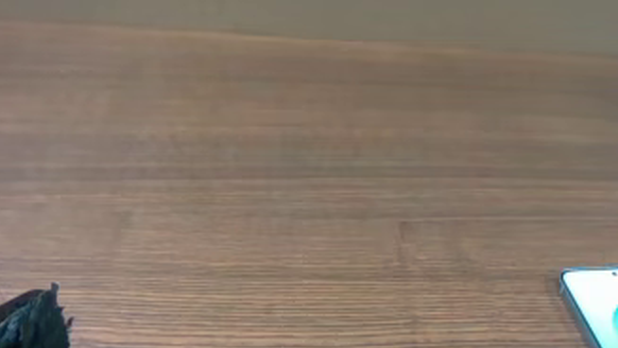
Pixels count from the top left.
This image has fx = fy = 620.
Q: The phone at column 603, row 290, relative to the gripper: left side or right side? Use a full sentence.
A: With respect to the fingers, the phone at column 603, row 290 is located on the right.
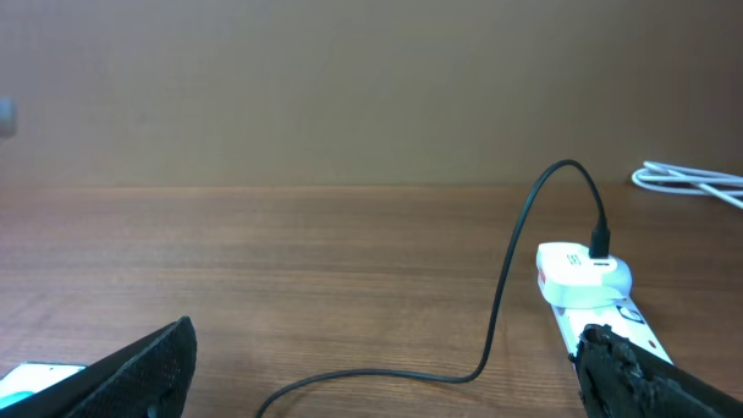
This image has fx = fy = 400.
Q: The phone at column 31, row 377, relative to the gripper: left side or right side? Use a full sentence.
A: With respect to the fingers, the phone at column 31, row 377 is located on the left.
